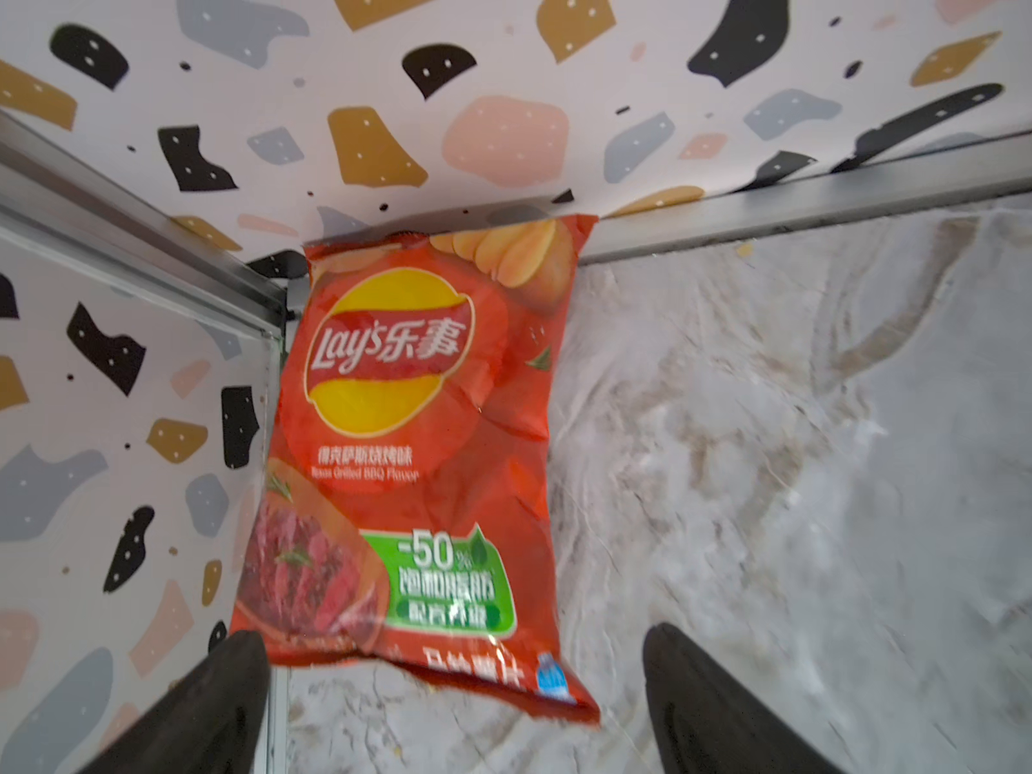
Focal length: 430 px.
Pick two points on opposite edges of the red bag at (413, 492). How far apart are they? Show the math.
Physical span ≈ 18.7 cm
Edge pixels: (411, 235), (415, 674)
Span in pixels = √((415 − 411)² + (674 − 235)²) = 439 px
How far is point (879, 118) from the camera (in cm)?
18.7
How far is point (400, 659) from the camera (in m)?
0.165
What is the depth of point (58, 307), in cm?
22.5
